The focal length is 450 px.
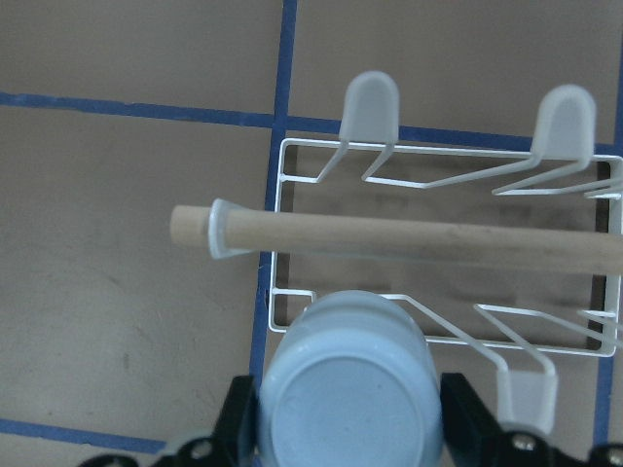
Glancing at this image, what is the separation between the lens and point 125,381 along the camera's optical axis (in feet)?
1.06

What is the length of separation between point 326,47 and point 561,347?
0.27m

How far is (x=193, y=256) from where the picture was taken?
32.3 centimetres

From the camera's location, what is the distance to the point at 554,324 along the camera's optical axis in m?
0.31

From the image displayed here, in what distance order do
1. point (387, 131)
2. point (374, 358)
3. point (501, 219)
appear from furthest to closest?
point (501, 219) → point (387, 131) → point (374, 358)

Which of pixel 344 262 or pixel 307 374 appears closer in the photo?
pixel 307 374

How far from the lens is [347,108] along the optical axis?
161mm

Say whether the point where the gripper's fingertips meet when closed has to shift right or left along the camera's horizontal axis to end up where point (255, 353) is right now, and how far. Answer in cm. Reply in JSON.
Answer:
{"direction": "left", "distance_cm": 5.4}

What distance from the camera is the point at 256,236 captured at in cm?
14.5

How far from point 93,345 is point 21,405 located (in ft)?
0.23

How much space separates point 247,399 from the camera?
0.447ft

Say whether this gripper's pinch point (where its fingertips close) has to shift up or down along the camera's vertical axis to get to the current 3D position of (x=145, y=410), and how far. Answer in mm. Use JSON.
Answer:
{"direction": "down", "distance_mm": 68}

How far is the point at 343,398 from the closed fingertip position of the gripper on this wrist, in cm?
2.5

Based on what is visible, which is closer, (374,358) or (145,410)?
(374,358)

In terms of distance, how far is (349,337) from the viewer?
5.45 inches

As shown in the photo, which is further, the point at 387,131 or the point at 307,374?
the point at 387,131

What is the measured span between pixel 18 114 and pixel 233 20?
174 millimetres

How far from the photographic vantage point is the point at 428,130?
0.32 m

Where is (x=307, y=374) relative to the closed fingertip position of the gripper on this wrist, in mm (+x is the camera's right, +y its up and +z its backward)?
(-14, 16, 22)

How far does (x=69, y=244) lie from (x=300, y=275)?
170 mm

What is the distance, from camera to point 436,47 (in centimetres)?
31.8

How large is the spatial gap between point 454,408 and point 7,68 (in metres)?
0.38

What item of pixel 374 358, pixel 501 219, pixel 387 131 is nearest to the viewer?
pixel 374 358

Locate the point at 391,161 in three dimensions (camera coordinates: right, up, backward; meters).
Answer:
(0.053, 0.049, -0.318)

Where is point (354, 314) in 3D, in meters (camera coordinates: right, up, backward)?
(0.013, -0.029, -0.154)

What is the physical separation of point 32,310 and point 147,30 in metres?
0.22

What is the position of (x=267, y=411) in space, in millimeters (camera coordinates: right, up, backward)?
(-15, -56, -139)
